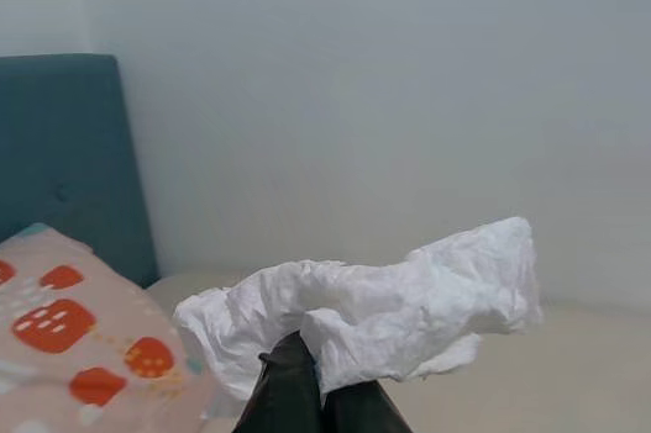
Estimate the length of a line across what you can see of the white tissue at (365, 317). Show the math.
Physical span ≈ 7.0 cm
Edges: (202, 350), (536, 284)
Span in the image = √((536 - 202)² + (350 - 284)²) = 340 px
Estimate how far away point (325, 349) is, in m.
0.083
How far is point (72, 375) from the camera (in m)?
0.556
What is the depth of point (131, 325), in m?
0.659
